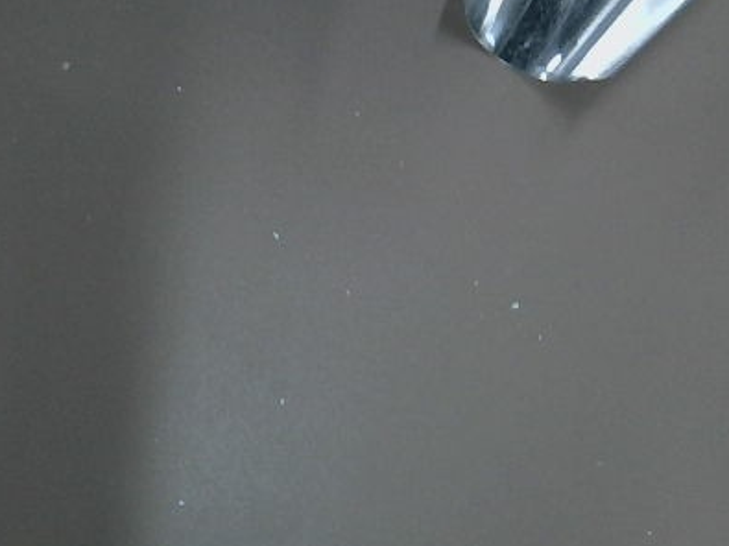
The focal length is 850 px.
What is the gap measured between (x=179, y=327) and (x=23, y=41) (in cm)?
12.5

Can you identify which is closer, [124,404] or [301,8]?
[301,8]

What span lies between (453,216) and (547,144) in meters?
0.05

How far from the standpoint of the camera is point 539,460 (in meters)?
0.36

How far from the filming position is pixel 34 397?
1.127ft

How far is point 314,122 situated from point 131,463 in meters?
0.16

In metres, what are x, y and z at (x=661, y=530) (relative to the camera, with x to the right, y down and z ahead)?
(0.129, 0.112, 0.376)

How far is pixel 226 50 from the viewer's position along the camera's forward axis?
1.068 ft

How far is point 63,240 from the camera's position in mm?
333

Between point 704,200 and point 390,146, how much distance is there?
0.433ft

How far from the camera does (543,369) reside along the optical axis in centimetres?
35.8

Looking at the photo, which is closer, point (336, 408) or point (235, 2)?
point (235, 2)

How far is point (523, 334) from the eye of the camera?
355mm

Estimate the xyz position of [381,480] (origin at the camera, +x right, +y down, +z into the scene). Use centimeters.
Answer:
(0.7, 8.7, 36.1)

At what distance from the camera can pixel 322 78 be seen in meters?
0.33

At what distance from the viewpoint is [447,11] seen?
1.082 feet

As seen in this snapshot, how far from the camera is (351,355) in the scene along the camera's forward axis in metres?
0.35

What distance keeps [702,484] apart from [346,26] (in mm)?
246

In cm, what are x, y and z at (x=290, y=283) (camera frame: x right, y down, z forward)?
(-3.0, 0.4, 34.3)

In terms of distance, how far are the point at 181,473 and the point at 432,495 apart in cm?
10.5

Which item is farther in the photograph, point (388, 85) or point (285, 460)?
point (285, 460)
